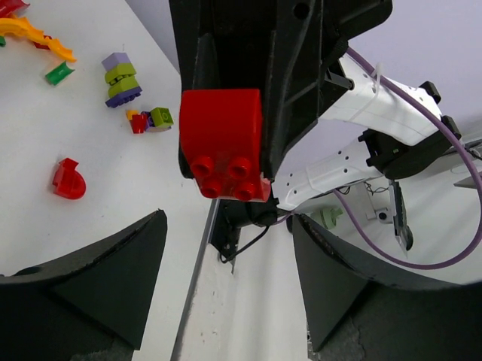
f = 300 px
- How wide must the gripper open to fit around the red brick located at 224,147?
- 32 millimeters.
